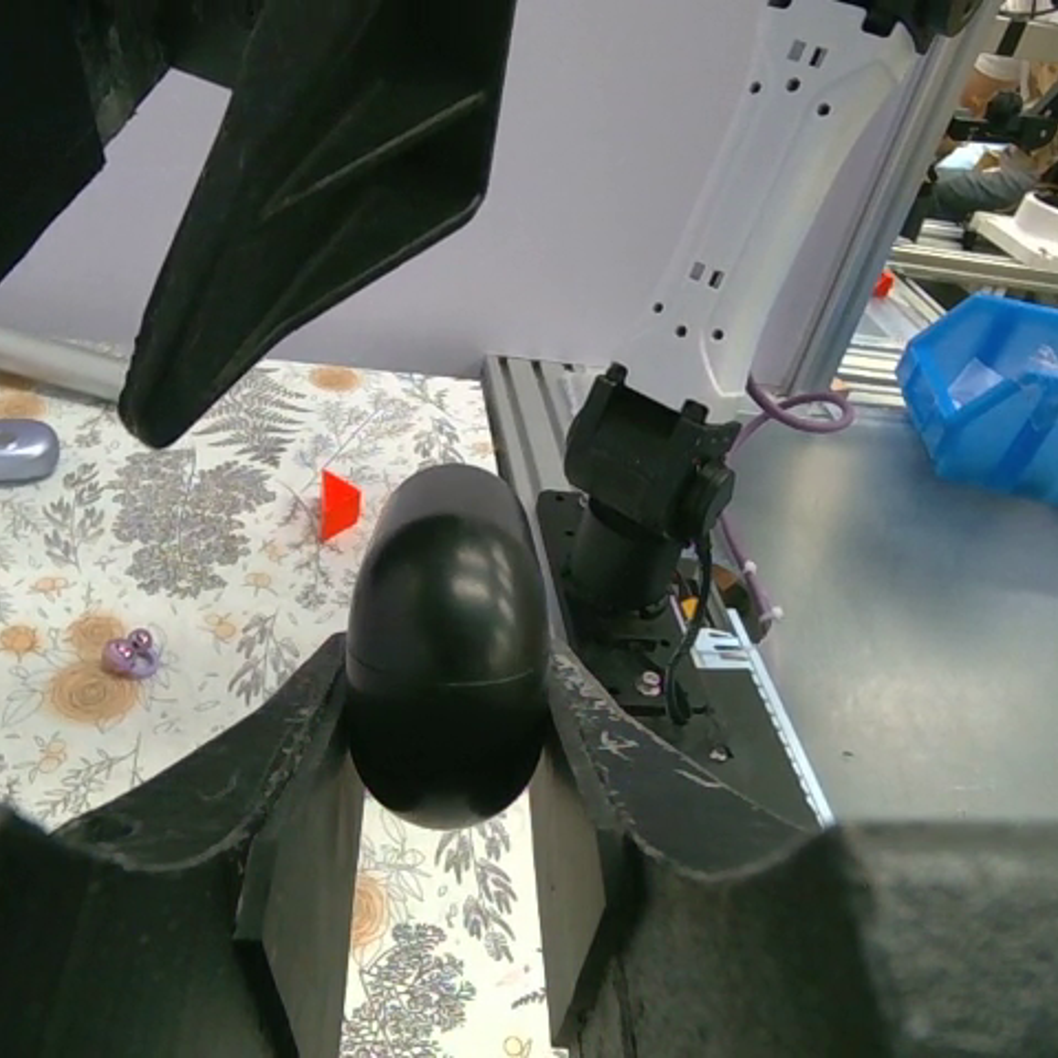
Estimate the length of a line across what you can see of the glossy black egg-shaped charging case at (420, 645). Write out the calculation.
Real size ≈ 2.3 cm
Endpoints: (347, 645), (547, 645)
Apparent size = 547 − 347 = 200 px
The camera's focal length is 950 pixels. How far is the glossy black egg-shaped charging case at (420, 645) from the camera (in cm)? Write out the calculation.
Depth = focal length × real size / apparent size = 950 × 2.3 / 200 = 10.9 cm
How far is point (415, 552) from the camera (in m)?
0.111
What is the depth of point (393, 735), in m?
0.104
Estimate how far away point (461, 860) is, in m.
0.433
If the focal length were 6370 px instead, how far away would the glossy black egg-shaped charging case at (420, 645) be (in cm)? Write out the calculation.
Depth = focal length × real size / apparent size = 6370 × 2.3 / 200 = 73.3 cm
